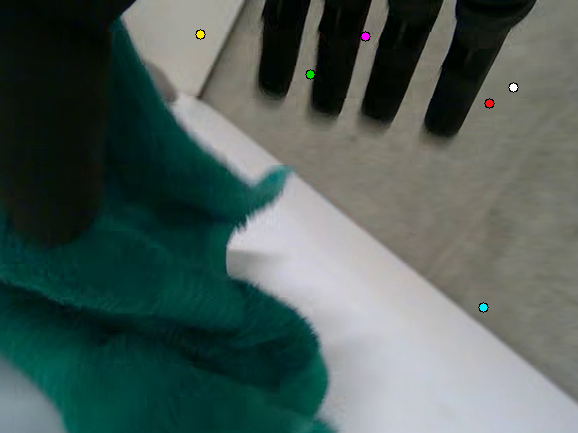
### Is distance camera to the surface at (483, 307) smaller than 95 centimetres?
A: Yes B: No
A

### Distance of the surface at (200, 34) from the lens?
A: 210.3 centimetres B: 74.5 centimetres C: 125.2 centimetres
B

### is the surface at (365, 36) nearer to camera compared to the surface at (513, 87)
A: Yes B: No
B

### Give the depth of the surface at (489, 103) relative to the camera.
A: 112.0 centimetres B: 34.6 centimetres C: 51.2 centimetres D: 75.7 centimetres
C

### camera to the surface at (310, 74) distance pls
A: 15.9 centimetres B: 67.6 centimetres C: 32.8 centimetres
B

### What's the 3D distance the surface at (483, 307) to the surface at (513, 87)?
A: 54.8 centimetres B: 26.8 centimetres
B

